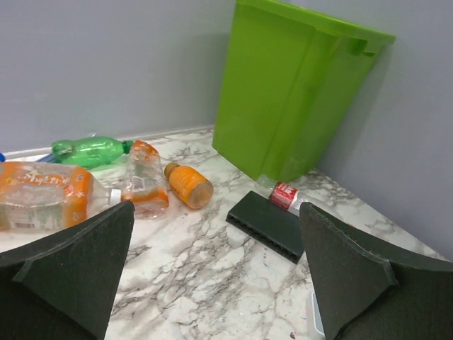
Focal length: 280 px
In real life, the one that is shorter in length out of the bottle at pixel (189, 184) and the label at pixel (282, 196) is the label.
Moving the bottle at pixel (189, 184) over to the label at pixel (282, 196) requires a horizontal shift in the frame to the right.
Measured against the bottle at pixel (189, 184), the bin at pixel (299, 61) falls to the right in the image.
Toward the bottle at pixel (189, 184), the bin at pixel (299, 61) must move in the image in this vertical direction: down.
